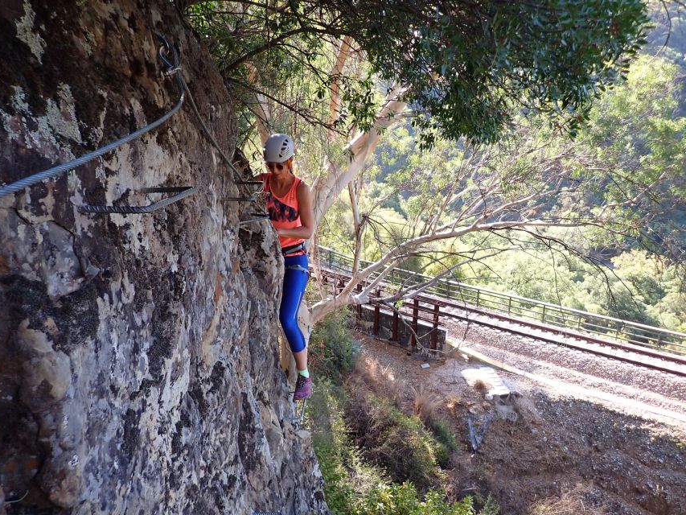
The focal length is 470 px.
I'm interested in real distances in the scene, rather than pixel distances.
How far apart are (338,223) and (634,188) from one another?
20.6ft

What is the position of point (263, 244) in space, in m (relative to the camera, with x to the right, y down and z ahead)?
(-0.69, -0.12, 4.10)

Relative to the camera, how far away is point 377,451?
8.09 m

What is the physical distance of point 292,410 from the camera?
15.3 feet

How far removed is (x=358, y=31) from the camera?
345cm

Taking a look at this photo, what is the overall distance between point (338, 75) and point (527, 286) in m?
16.6

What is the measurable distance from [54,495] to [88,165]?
1.20 m

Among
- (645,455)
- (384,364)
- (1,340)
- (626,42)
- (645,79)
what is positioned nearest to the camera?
(1,340)

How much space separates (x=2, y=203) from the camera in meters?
1.51

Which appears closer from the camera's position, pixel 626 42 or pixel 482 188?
pixel 626 42

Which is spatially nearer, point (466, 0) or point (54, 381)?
point (54, 381)

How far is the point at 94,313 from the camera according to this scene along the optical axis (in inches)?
70.4

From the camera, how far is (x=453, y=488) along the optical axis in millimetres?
8262

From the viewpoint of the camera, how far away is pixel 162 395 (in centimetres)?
224

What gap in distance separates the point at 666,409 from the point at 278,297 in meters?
9.74

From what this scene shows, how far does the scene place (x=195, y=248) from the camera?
2711mm

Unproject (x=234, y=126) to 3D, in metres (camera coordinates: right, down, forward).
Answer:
(-0.88, -1.06, 3.79)

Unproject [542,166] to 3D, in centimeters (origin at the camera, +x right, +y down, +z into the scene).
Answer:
(354, -162, 824)

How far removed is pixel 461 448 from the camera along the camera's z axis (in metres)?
9.39

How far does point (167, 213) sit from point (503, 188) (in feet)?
23.2

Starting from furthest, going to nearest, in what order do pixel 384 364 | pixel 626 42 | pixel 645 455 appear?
pixel 384 364
pixel 645 455
pixel 626 42

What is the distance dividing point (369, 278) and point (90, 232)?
14295 mm
